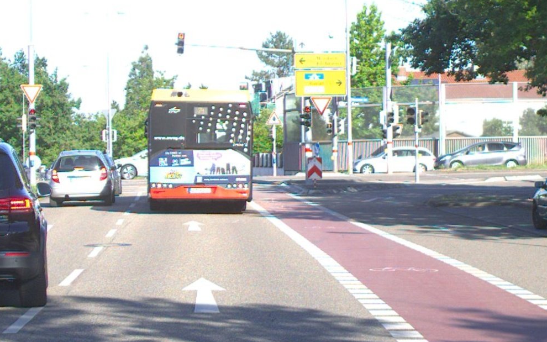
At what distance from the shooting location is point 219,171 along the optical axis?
45.5 m

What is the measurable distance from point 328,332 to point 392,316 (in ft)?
5.47

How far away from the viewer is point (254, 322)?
1705cm

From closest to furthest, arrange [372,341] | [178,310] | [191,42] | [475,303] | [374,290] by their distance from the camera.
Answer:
[372,341] → [178,310] → [475,303] → [374,290] → [191,42]

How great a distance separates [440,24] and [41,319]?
40.6 m

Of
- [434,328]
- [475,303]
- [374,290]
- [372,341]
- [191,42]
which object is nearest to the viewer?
[372,341]

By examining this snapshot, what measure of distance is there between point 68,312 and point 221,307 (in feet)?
5.28

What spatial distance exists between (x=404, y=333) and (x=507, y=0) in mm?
23790

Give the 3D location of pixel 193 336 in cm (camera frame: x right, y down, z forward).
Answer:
(-67, 137, 1583)

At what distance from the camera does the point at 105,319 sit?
1735cm

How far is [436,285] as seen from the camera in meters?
21.7

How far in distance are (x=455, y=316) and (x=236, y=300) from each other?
109 inches

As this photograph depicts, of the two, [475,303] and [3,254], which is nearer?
[3,254]

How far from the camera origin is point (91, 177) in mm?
53339

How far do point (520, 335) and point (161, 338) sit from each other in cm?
304

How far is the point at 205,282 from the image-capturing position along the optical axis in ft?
72.6

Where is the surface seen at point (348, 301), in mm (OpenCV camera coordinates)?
(776, 1337, 19492)

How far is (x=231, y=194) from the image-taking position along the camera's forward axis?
149 ft

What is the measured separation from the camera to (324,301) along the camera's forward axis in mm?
19529

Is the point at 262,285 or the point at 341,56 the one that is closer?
the point at 262,285

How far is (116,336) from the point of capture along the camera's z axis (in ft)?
51.6

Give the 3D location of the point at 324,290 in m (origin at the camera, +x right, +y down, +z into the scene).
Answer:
(0.56, 1.30, 20.82)

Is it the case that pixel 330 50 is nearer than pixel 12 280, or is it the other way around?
pixel 12 280
